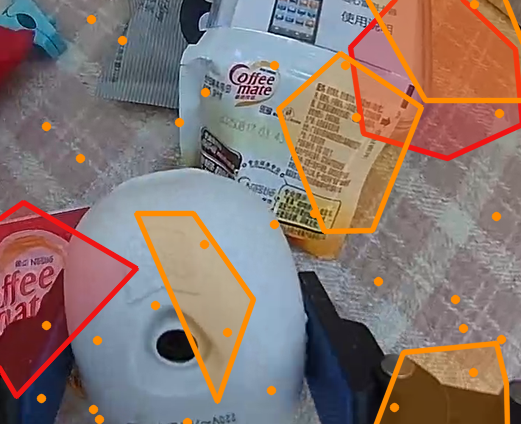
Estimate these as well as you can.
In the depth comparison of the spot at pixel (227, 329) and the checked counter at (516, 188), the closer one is the spot at pixel (227, 329).
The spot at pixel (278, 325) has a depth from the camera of 9.2 centimetres.
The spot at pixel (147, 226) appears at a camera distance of 8.7 centimetres.
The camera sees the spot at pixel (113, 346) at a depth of 8.5 centimetres.
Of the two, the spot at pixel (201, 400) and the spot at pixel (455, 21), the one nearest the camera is the spot at pixel (201, 400).
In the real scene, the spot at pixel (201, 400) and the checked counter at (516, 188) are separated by 11.6 centimetres, point to point.
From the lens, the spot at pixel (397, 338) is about 12.5 centimetres away.
